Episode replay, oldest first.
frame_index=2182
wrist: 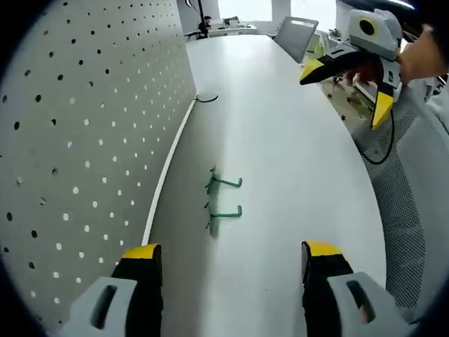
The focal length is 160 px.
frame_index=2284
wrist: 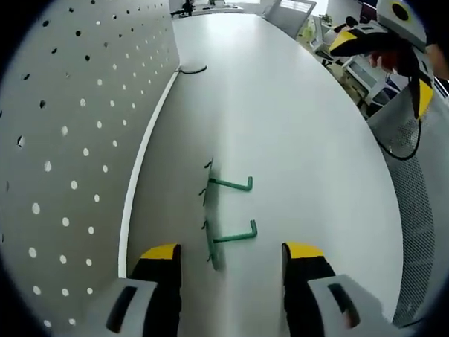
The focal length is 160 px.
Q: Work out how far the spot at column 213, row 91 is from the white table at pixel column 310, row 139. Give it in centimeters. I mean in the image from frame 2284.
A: About 15.5 cm.
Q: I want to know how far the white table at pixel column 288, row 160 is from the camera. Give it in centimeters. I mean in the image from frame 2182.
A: Somewhere near 23.0 cm.
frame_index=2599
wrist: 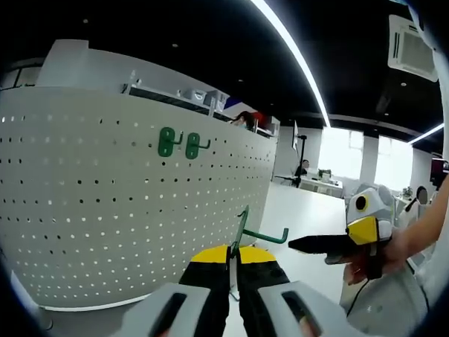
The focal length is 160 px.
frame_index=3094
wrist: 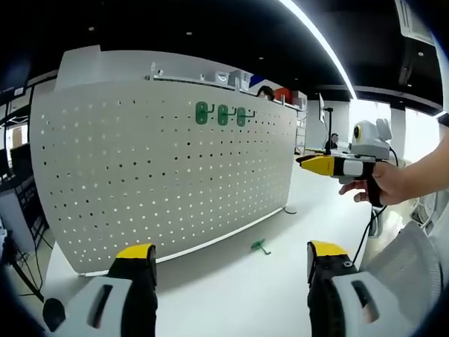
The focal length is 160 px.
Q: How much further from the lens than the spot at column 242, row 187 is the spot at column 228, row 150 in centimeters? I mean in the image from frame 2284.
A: My estimate is 2.3 cm.
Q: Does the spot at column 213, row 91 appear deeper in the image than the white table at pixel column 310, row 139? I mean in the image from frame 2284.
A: yes
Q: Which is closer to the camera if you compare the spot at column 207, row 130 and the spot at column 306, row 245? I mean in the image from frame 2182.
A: Going with the spot at column 306, row 245.
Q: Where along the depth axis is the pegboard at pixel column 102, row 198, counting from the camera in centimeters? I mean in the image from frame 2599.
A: Looks like 16.2 cm.
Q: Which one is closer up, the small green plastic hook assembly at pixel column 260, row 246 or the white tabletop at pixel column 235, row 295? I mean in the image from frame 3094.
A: The white tabletop, it seems.
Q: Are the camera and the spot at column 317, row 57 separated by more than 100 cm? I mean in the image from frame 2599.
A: yes
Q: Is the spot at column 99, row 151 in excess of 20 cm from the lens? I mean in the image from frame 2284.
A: no
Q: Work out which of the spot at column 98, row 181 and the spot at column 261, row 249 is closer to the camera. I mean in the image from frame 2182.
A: Looks like the spot at column 98, row 181.
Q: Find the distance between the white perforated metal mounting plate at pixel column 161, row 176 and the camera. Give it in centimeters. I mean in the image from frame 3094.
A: Close to 27.2 cm.
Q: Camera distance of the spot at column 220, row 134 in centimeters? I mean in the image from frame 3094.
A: Around 33.0 cm.
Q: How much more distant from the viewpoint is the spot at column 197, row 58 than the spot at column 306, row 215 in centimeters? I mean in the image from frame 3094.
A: Approximately 199.0 cm.
